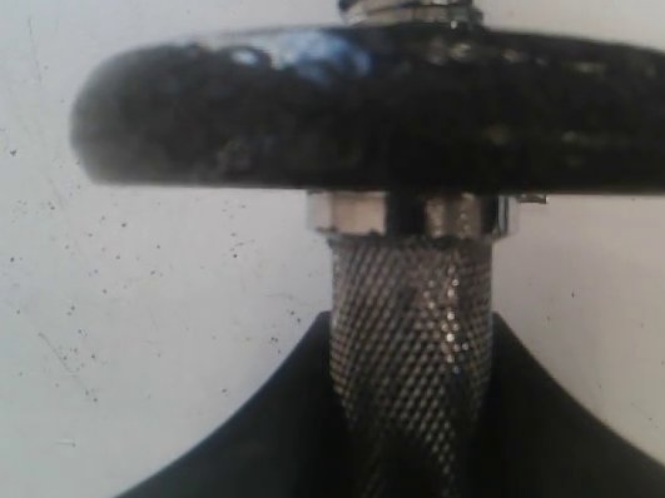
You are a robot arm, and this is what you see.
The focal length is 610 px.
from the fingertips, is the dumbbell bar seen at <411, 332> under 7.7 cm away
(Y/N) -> Y
